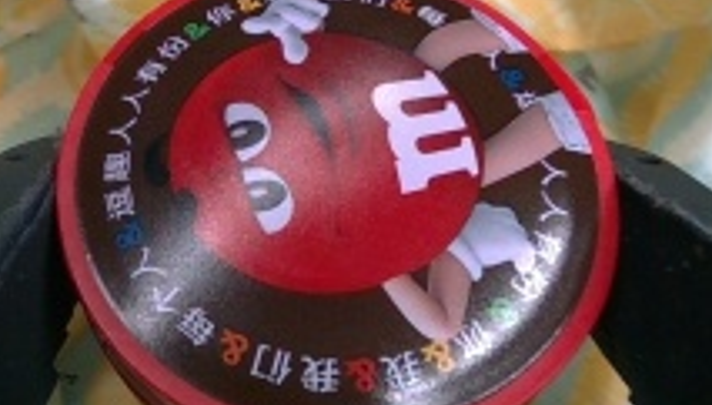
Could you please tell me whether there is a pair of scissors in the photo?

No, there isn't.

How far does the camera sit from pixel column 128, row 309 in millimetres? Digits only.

70

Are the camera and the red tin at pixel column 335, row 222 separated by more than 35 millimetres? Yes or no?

yes

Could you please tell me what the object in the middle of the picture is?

A round M&M's tin

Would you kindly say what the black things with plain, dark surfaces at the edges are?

Gripper fingers

